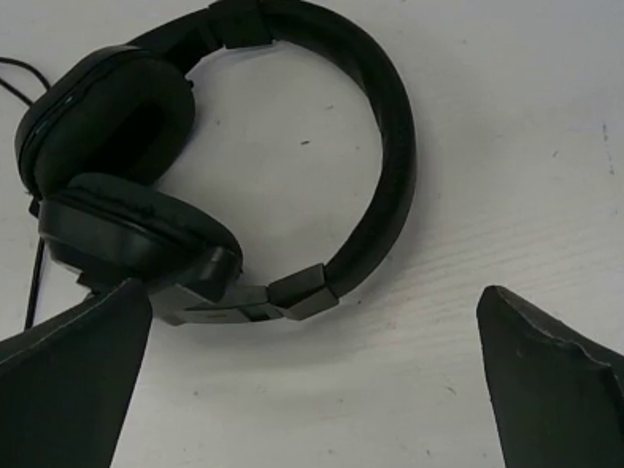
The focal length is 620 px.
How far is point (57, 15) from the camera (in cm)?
38.0
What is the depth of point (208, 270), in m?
0.247
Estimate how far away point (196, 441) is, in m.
0.297
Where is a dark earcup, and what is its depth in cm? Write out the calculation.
Position in the image: (118, 118)
Edges: (20, 127), (194, 108)
Size in pixels = √((194 − 20)² + (127 − 108)²) = 175 px
Real size ≈ 8.0 cm
Distance = focal length × real size / size in pixels = 620 × 8.0 / 175 = 28.3 cm
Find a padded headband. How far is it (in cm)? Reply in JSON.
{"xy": [237, 23], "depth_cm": 30.9}
